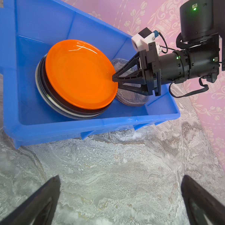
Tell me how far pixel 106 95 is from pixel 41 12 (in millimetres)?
187

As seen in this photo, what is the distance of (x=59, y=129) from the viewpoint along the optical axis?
14.9cm

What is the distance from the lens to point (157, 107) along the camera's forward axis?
1.259 ft

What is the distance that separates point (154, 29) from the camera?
20.55 inches

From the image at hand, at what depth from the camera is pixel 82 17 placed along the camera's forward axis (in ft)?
0.881

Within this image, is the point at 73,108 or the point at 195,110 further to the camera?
the point at 195,110

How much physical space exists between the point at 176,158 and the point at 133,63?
328mm

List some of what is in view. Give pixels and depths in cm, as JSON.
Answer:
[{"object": "orange plate", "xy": [78, 74], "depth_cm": 26.6}, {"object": "plastic bin", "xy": [8, 78], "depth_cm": 14.2}]

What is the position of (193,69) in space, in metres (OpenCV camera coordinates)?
(0.150, -0.074, 0.222)

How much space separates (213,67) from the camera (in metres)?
0.214

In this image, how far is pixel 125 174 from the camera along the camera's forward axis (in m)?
0.283

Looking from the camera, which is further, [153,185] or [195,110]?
[195,110]

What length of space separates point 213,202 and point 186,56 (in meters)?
0.232

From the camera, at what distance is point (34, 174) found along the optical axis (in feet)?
0.659

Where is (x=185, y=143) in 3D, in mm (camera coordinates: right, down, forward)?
(293, 113, 483)

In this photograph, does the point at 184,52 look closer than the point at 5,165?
No

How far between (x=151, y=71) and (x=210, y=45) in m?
0.106

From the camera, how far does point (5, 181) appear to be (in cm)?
18.2
